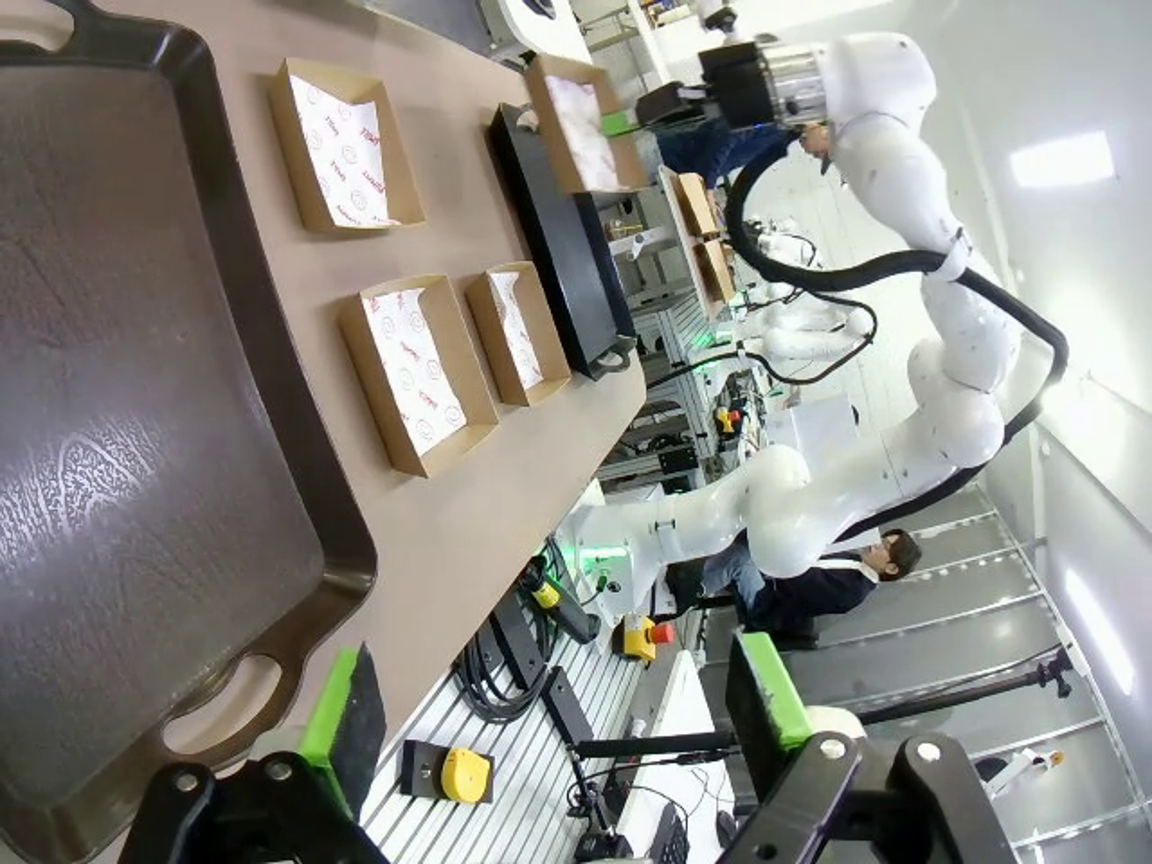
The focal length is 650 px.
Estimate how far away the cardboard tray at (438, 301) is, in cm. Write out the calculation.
Real size ≈ 15.2 cm
Edges: (387, 283), (453, 461)
Size in pixels = √((453 - 387)² + (461 - 283)²) = 190 px
Distance from the camera = focal length · real size / size in pixels = 650 · 15.2 / 190 = 52.0 cm
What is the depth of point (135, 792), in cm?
21.0
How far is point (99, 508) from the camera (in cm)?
24.7
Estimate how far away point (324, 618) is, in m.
0.353
